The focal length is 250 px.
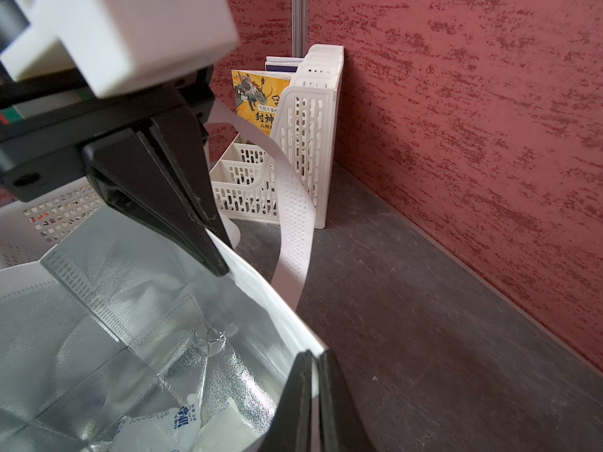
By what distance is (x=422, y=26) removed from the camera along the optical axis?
43.6 centimetres

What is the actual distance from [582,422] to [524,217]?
0.264 meters

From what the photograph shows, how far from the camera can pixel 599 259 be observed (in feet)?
1.103

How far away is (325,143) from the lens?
0.429 meters

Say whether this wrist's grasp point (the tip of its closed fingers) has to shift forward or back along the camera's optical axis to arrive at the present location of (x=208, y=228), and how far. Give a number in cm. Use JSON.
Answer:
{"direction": "forward", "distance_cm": 3.7}

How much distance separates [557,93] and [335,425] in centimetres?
46.5

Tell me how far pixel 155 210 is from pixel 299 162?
0.363m

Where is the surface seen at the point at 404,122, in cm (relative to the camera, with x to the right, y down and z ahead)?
(22.4, -20.8, 53.4)

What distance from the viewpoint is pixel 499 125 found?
38.6cm

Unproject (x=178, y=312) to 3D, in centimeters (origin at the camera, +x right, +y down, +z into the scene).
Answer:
(-14.6, 9.6, 31.0)

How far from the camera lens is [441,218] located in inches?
21.13

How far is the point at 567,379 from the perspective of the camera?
1.149 ft

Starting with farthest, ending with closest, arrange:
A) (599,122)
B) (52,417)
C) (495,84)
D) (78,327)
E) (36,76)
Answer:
(495,84) → (599,122) → (52,417) → (78,327) → (36,76)

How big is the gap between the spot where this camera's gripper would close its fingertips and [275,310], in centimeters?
2.9

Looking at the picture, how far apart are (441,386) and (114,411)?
1.343 ft

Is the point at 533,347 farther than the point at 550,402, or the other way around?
the point at 533,347

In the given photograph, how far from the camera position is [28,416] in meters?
0.236

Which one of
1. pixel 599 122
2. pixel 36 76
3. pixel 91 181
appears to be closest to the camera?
pixel 36 76

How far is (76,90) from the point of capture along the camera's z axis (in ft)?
0.337

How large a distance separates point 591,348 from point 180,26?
620 mm

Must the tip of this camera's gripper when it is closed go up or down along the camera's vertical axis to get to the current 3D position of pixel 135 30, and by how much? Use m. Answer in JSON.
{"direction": "up", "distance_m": 0.087}

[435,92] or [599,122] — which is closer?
[599,122]

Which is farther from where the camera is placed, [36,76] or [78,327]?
[78,327]

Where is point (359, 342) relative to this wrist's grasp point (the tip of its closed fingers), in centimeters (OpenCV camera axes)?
(8.5, 11.8, 29.4)

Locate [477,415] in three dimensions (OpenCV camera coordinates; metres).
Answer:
(0.230, 0.230, 0.324)

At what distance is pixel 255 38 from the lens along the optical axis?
68.5cm

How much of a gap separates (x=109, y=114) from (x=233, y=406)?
1.059 feet
